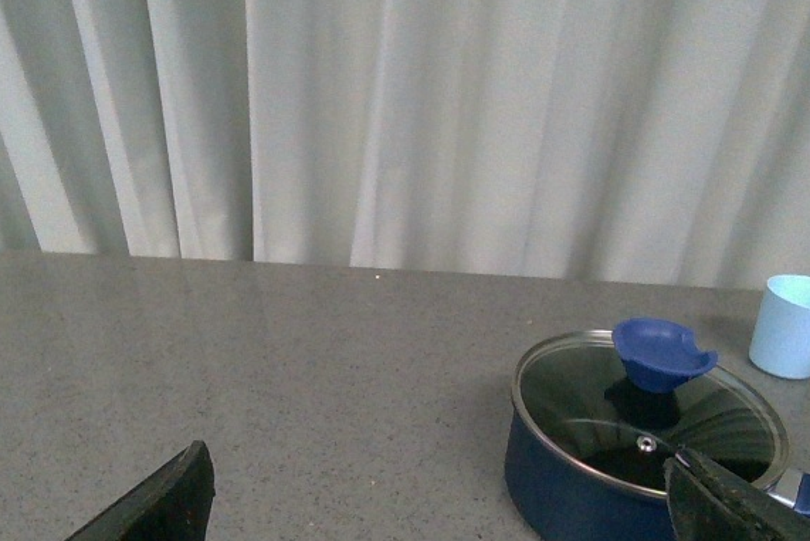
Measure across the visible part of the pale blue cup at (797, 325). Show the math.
Real span ≈ 10.5 cm
Opposite edges: (784, 378), (809, 278)
Span in pixels = √((809 - 784)² + (378 - 278)²) = 103 px
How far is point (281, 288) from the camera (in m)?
0.698
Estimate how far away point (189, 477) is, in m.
0.091
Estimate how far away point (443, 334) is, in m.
0.608
